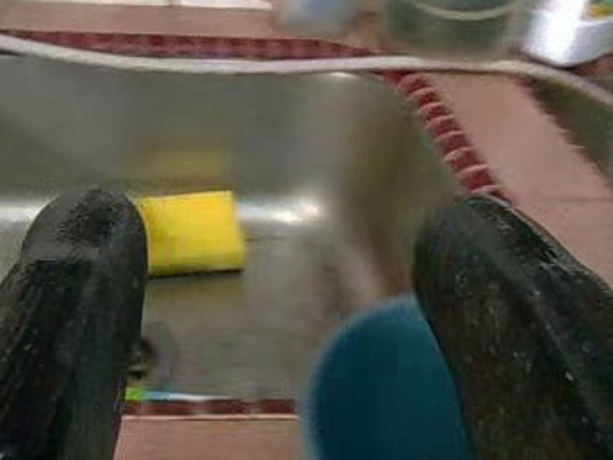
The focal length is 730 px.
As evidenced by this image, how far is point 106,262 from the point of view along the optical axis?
0.08 m

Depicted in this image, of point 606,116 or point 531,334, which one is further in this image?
point 606,116

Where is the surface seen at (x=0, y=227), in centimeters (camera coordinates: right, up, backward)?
(-24.3, 0.2, -54.6)

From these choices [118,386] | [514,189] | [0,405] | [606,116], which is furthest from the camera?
[606,116]

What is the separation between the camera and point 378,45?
53.2 centimetres

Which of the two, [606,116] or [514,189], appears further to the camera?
[606,116]

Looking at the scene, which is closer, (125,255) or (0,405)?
(0,405)

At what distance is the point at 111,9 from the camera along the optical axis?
54.8 cm

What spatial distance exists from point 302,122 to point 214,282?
5.50 inches

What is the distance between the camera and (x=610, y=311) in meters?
0.07

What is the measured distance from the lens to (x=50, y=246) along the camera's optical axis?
0.257ft

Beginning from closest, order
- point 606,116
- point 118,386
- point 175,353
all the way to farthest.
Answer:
point 118,386, point 175,353, point 606,116

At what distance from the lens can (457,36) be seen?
0.50 m

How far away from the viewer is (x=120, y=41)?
0.51 meters

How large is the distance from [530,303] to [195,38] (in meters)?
0.48

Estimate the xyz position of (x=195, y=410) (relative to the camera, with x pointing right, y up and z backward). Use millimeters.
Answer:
(-41, -65, -259)

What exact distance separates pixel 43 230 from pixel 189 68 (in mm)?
431

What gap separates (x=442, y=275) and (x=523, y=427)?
27 millimetres

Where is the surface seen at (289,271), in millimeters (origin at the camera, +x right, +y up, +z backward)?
(-15, -32, -564)

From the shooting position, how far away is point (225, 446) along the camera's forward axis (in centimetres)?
24.8

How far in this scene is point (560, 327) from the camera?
7.2cm

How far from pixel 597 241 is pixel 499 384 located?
32.3 cm
